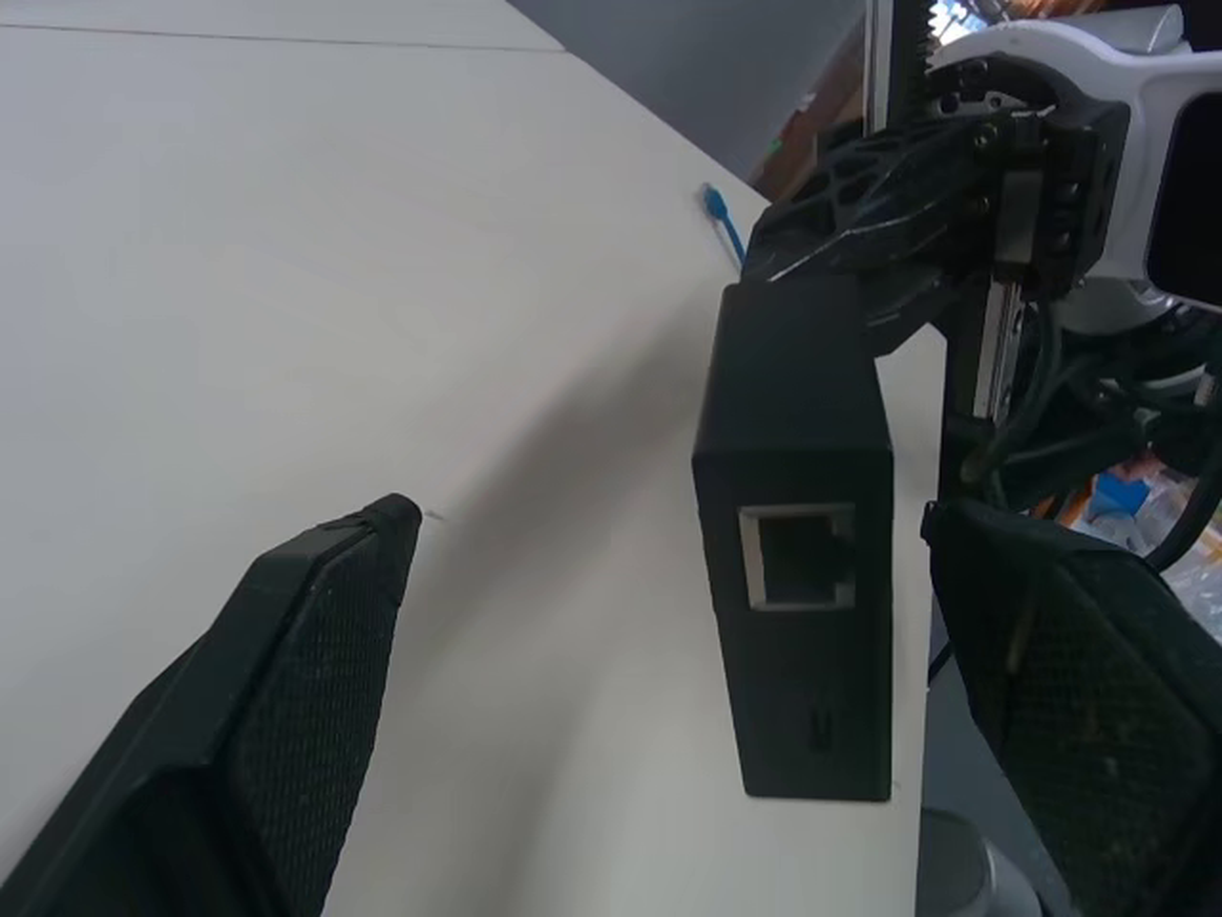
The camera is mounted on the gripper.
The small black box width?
0.018 m

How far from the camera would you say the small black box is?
0.072 m

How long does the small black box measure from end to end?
0.065 m

